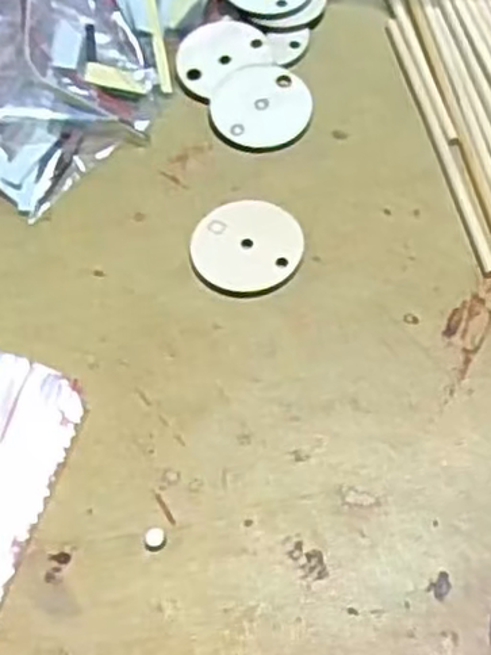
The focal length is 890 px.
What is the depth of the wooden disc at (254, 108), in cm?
38.7
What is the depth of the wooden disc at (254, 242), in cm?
35.1
